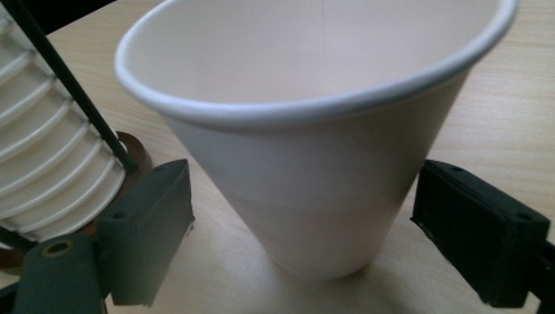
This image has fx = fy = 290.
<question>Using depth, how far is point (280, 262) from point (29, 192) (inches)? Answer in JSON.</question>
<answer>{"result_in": 4.9}</answer>
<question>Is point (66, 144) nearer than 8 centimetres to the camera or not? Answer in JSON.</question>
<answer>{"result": false}</answer>
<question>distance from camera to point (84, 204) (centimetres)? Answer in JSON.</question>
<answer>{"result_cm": 15.5}</answer>
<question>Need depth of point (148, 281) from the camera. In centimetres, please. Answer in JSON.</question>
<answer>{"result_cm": 6.7}</answer>
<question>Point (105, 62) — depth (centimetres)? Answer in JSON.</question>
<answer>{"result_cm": 34.5}</answer>
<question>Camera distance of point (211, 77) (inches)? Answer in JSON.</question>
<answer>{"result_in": 4.4}</answer>
